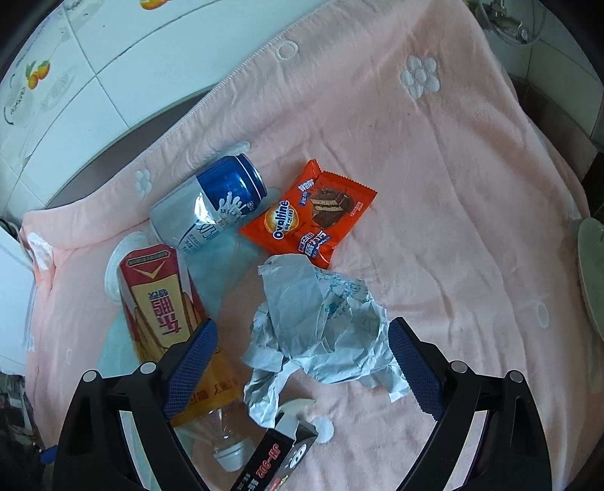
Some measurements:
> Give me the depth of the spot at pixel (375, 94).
The camera is 0.178 m from the spot at pixel (375, 94).
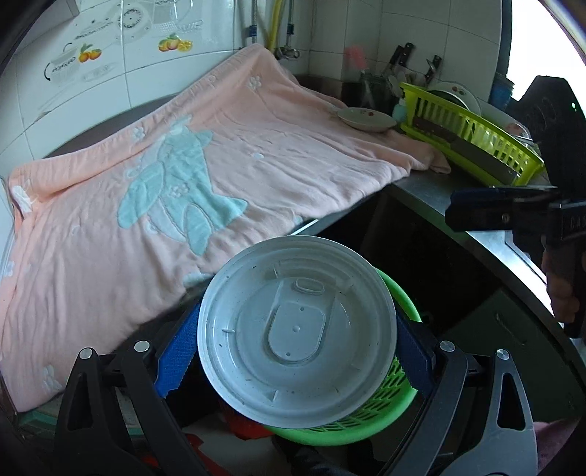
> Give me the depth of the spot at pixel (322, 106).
The camera is 0.617 m from the spot at pixel (322, 106).
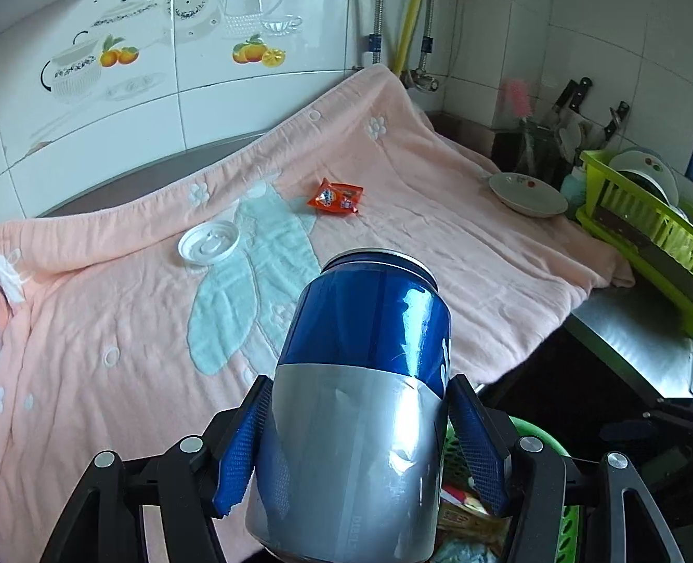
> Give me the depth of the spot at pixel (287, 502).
The camera is 0.070 m from the spot at pixel (287, 502).
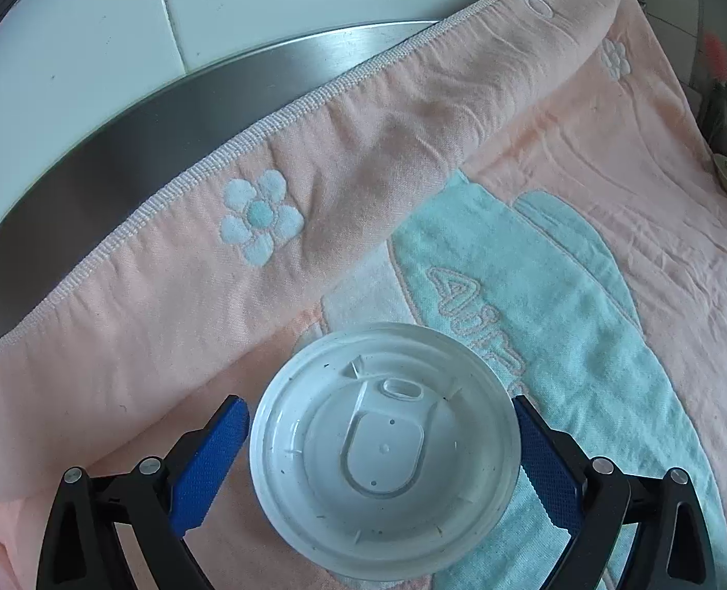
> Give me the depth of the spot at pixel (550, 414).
The camera is 0.110 m from the spot at pixel (550, 414).
